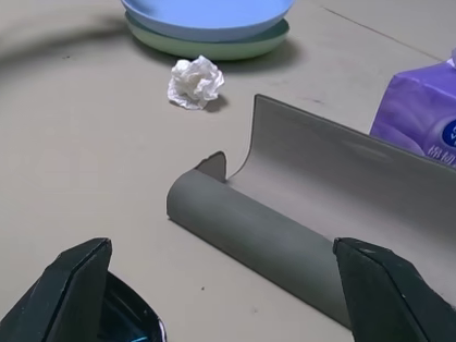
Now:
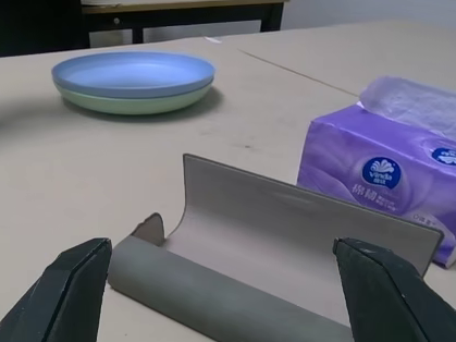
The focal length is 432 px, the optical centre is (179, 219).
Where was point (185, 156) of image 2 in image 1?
[257, 96]
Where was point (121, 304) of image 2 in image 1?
[178, 235]
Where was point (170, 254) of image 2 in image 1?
[232, 191]
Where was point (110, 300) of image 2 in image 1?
[167, 230]
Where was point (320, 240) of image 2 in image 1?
[387, 196]
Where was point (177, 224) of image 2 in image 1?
[241, 166]
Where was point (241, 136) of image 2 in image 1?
[311, 91]
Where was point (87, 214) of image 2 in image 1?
[150, 149]
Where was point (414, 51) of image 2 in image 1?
out of view
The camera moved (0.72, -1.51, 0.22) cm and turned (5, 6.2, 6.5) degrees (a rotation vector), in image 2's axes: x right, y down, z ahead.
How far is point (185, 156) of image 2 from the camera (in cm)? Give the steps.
In image 1: (257, 96)
Lens distortion: small
Corrected for the turn = (257, 96) rotated by (-5, -6.2, -6.5) degrees = (197, 132)
Disparity in y = 132 − 156 = -24 px
Pixels from centre = 132 − 219 = -87 px
Depth = (focal length × move down − pixels from centre × move ahead) ÷ disparity = (432 × (-1.51) − (-87) × 0.22) ÷ (-24) = (-652.32 − (-19.14)) ÷ (-24) = -633.18 ÷ (-24) = 26.4 cm
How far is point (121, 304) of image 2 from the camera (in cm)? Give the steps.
In image 1: (178, 235)
Lens distortion: small
Corrected for the turn = (178, 235) rotated by (-5, -6.2, -6.5) degrees = (135, 276)
Disparity in y = 276 − 304 = -28 px
Pixels from centre = 276 − 219 = 57 px
Depth = (focal length × move down − pixels from centre × move ahead) ÷ disparity = (432 × (-1.51) − 57 × 0.22) ÷ (-28) = (-652.32 − 12.54) ÷ (-28) = -664.86 ÷ (-28) = 23.7 cm
